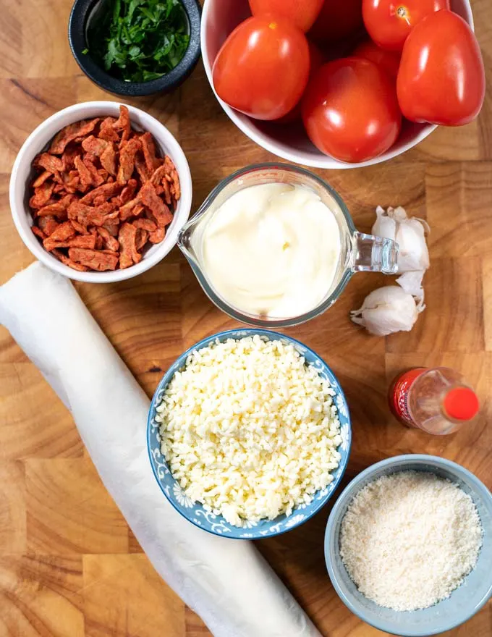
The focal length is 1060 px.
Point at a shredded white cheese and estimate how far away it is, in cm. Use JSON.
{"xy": [249, 428], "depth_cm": 61.9}
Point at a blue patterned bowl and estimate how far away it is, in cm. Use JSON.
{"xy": [218, 520], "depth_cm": 63.5}
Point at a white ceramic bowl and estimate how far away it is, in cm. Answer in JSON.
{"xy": [41, 143], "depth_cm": 63.8}
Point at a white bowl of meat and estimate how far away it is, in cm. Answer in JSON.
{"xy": [100, 191], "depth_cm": 63.4}
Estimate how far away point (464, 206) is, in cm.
67.4
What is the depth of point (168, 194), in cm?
64.3
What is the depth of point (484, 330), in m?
0.677
